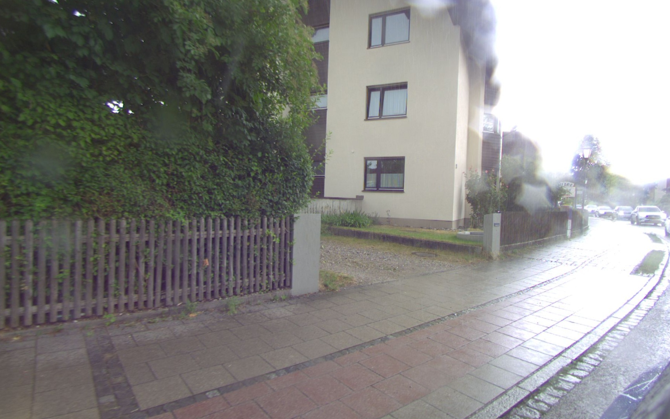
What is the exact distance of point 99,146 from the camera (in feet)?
12.9

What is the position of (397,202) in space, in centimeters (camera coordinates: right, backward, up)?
(255, -1530, 28)

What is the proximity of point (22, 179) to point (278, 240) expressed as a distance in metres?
2.82

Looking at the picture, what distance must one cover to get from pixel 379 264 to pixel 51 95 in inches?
246

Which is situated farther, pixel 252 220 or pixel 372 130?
pixel 372 130

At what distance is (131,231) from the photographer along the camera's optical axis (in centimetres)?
433

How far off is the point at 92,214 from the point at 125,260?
1.86ft

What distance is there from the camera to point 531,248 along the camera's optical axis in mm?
11073

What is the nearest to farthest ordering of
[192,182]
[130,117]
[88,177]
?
1. [88,177]
2. [130,117]
3. [192,182]

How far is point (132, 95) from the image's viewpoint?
404 cm

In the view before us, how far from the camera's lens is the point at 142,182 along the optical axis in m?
4.14

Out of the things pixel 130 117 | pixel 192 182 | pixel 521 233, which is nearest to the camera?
pixel 130 117

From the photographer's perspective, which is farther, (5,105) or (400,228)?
(400,228)

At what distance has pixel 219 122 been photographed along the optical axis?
4923mm

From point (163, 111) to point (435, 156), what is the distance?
11840mm

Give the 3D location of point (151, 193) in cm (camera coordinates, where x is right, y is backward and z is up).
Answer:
(-207, -419, 17)

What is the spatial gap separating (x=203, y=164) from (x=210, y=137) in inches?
14.2

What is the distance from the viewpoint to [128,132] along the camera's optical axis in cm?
404

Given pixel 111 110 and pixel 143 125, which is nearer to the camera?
pixel 111 110

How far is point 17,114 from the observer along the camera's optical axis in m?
3.42

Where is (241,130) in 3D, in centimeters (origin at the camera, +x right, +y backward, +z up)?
(-127, -502, 102)

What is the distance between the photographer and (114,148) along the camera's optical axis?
406 cm

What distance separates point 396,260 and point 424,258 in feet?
2.44
